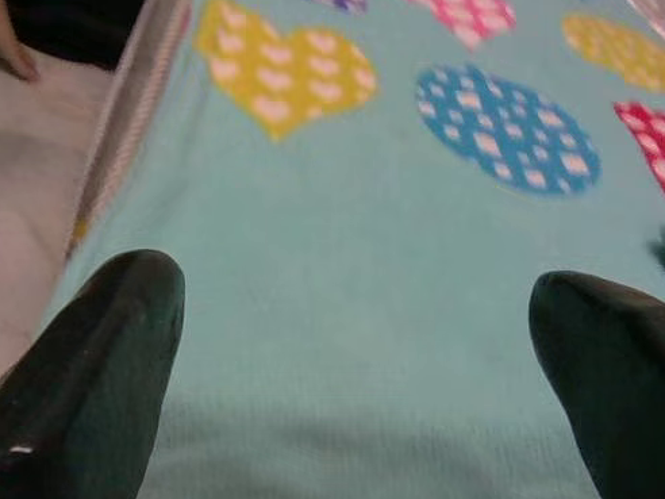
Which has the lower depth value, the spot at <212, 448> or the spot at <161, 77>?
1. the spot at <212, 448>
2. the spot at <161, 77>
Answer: 1
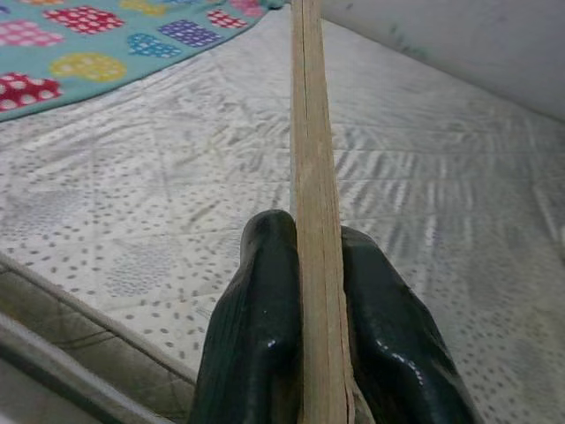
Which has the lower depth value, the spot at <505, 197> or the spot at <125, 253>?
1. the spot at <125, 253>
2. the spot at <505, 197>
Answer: 1
